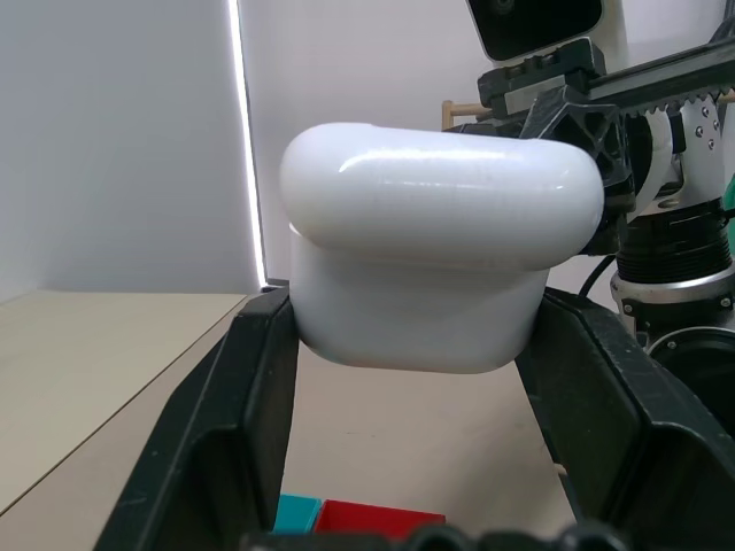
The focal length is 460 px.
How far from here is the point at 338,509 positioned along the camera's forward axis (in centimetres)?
26.3

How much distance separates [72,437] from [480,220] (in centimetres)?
43.6

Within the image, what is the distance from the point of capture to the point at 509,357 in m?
0.088

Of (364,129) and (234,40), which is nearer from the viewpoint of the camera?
(364,129)

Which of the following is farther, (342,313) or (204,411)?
(342,313)

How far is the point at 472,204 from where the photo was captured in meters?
0.068

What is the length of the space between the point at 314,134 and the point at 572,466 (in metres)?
0.068

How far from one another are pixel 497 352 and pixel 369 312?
0.085 feet

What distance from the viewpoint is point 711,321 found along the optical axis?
9.04 inches

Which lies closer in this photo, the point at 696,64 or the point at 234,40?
the point at 696,64

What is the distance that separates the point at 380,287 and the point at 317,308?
0.042 feet

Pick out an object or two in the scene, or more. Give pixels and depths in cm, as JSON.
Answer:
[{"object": "open white case", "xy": [436, 269], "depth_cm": 7.8}]

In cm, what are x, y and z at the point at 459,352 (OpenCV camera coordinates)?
(1.9, 1.5, 8.8)

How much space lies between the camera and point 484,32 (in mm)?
149

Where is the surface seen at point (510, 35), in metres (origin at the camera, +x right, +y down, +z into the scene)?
(0.048, -0.079, 0.145)

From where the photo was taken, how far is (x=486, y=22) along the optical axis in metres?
0.147

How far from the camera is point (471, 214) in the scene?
68mm

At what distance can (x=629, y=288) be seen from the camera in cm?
24.9
